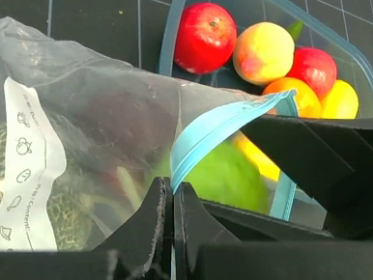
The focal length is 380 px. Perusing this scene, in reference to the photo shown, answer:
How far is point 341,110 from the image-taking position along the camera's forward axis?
52.9 cm

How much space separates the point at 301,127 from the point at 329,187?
0.140 feet

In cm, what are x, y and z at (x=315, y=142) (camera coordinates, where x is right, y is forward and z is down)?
(7.3, 21.5, 0.1)

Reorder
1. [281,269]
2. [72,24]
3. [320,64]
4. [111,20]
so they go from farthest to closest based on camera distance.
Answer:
[320,64] → [111,20] → [72,24] → [281,269]

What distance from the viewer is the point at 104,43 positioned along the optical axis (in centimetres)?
42.3

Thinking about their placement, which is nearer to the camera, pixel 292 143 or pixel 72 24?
pixel 292 143

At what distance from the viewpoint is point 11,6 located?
1.237 feet

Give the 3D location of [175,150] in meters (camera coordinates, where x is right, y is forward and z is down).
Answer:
(-0.004, 0.135, 0.004)

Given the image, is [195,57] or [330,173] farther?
[195,57]

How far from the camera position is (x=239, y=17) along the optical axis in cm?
48.7

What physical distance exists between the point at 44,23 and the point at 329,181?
32.0 centimetres

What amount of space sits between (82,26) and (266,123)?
10.84 inches

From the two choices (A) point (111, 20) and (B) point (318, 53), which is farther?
(B) point (318, 53)

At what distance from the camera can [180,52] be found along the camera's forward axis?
16.90 inches

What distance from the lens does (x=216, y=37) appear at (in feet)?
1.37

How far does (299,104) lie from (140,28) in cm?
21.2

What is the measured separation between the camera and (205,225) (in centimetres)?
9.8

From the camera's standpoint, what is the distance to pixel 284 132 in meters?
0.22

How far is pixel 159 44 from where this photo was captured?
46.4 cm

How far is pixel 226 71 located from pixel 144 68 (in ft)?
0.40

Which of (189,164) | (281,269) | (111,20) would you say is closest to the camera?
(281,269)

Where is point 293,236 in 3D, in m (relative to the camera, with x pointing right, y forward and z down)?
(0.039, 0.139, 0.035)

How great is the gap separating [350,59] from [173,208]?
0.51 m
